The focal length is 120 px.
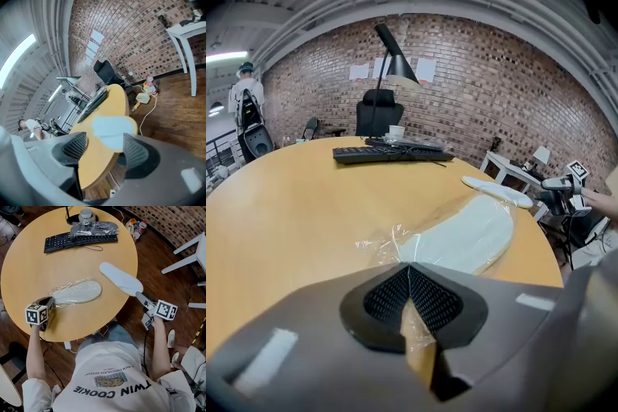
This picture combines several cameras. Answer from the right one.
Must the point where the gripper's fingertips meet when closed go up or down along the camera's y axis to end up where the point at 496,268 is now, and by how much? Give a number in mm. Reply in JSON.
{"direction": "down", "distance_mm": 31}

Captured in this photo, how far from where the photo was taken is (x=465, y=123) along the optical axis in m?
1.233

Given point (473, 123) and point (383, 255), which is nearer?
point (383, 255)

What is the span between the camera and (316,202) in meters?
0.168

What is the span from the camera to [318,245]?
11.8 cm

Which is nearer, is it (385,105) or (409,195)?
(409,195)

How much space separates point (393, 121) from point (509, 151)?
1.507m

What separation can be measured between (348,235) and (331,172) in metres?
0.191

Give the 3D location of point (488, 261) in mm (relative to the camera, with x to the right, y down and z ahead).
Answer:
(97, 71, 133)

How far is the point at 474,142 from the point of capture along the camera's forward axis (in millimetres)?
1340

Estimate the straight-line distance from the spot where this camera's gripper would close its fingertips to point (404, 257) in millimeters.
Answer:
20

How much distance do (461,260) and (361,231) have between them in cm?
12.7

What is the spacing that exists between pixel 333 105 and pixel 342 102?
0.192 meters

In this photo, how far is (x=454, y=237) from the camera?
0.154 metres

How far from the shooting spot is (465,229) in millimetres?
162

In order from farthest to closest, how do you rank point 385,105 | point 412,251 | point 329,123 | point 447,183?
point 329,123
point 385,105
point 447,183
point 412,251

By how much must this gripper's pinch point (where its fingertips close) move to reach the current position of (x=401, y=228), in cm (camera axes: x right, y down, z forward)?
(-1.8, -2.2, 5.3)

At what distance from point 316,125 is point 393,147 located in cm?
220.4

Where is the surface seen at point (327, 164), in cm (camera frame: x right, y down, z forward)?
(-22.7, -11.1, 27.4)

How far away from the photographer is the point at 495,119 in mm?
1110

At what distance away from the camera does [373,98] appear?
95.4cm

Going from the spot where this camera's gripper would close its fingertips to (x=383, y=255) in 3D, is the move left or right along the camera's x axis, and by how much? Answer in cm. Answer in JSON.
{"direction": "left", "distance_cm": 3.7}

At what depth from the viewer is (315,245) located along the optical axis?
116mm

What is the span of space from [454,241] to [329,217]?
17.5 centimetres

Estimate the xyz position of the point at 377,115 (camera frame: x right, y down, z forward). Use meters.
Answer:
(-0.360, -0.949, 1.060)

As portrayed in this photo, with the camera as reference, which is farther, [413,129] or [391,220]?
[413,129]

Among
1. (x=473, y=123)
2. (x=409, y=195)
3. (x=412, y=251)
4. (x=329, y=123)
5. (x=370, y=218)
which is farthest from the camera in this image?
(x=329, y=123)
